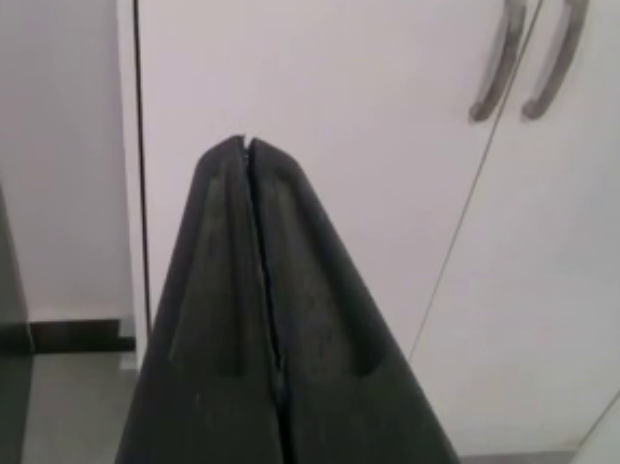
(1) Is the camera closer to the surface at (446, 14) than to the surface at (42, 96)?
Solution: Yes.
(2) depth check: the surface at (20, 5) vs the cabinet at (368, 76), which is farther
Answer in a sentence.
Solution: Of the surface at (20, 5) and the cabinet at (368, 76), the one farther from the camera is the surface at (20, 5).
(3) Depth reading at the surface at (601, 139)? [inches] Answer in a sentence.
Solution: As far as I can tell, the surface at (601, 139) is 21.2 inches from the camera.
